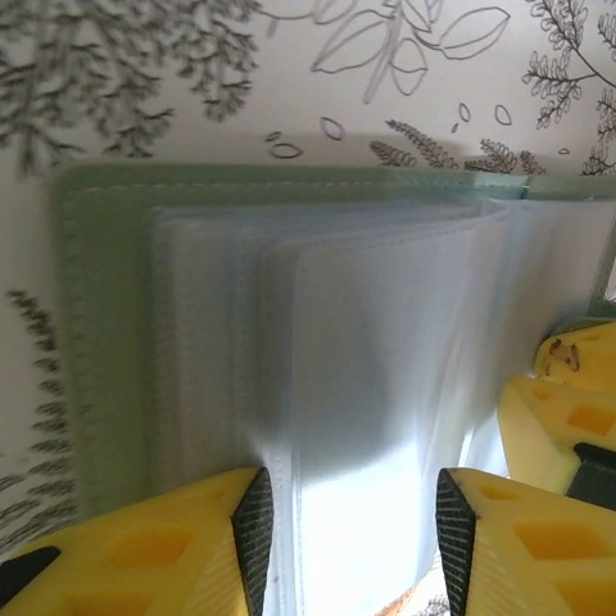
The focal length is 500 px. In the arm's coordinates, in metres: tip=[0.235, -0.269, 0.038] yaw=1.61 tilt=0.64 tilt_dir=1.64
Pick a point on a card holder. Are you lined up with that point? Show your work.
Card holder: pixel (112, 322)
Where the gripper would land if lowered vertically: (309, 447)
Offset right in the picture: about -0.031 m
Offset up in the picture: about 0.036 m
Picture right, in the arm's axes = (cos(yaw), sin(yaw)) = (cos(1.61), sin(1.61)) = (-0.039, 0.999)
Picture up, in the arm's axes = (-sin(yaw), cos(yaw)) = (-0.999, -0.039)
Move = offset right * picture right + offset up * picture up = -0.031 * (-0.039, 0.999) + 0.036 * (-0.999, -0.039) = (-0.035, -0.032) m
New position = tip + move = (0.235, -0.269) + (-0.035, -0.032) = (0.200, -0.301) m
Length of the move = sqrt((-0.035)^2 + (-0.032)^2) = 0.047 m
Lined up (within 0.02 m)? 0.047 >= 0.02, so no
